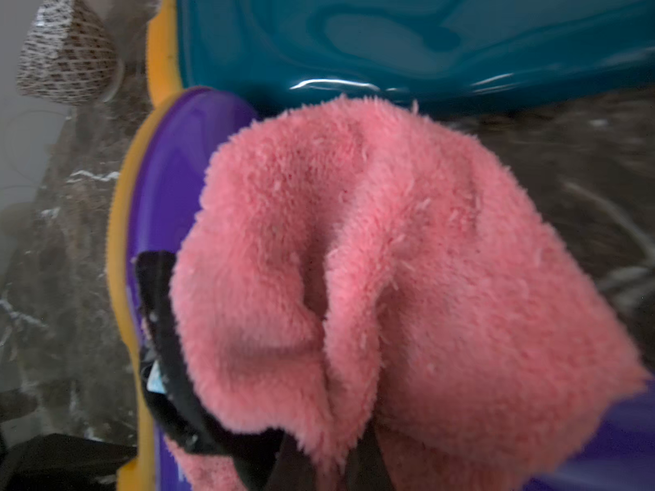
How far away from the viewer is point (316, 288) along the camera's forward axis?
7.6 cm

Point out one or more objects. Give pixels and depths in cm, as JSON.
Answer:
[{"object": "pink cloth", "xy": [363, 255], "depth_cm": 7.1}]

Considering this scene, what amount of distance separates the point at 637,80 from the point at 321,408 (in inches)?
6.65

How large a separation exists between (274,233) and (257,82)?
4.53 inches

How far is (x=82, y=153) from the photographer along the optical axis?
13.35 inches

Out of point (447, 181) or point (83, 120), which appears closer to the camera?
point (447, 181)

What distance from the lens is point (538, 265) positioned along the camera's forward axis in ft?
0.240

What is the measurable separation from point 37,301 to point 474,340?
465 millimetres

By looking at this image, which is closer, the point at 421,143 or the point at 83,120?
the point at 421,143

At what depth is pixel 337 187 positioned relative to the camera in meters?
0.075

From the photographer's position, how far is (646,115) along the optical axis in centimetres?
11.3

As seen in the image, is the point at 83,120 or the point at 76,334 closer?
the point at 76,334

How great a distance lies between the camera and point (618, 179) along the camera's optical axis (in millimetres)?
114

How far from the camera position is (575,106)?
124 millimetres

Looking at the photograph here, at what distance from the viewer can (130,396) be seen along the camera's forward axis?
0.754 feet

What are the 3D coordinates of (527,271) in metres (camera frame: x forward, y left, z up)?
(0.073, -0.054, -0.006)

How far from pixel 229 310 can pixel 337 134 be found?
0.169ft

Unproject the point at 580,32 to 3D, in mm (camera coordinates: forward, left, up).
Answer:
(107, -101, 79)
